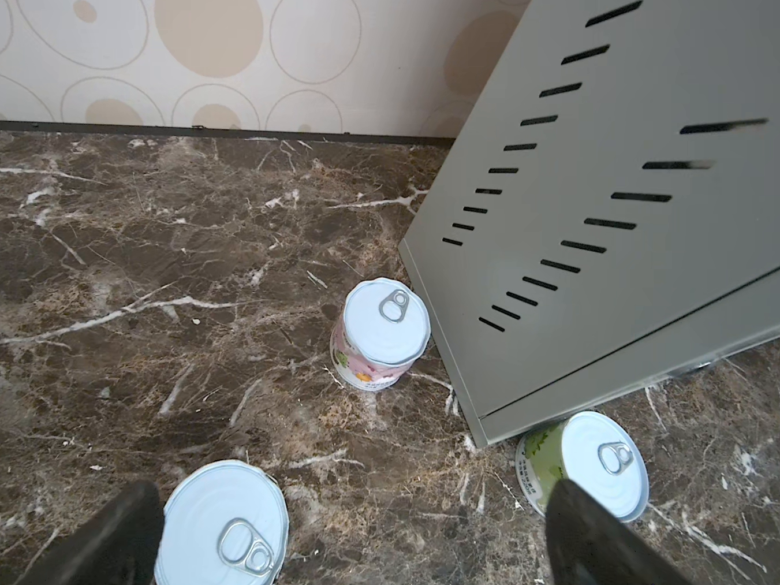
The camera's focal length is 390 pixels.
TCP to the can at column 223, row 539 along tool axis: 8 cm
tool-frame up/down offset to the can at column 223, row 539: down: 13 cm
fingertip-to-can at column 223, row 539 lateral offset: left: 7 cm
